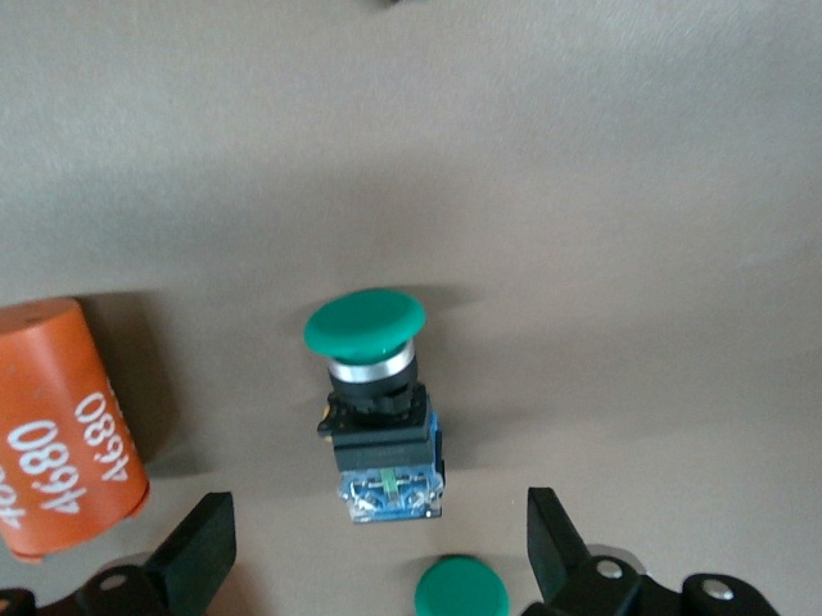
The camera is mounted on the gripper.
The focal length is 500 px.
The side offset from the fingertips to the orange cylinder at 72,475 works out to 10.3 centimetres to the left.
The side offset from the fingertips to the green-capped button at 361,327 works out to 0.6 centimetres to the left.
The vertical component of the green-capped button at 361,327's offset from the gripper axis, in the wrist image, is 5.9 centimetres up.
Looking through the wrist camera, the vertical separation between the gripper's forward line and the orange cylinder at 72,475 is 0.9 centimetres up.
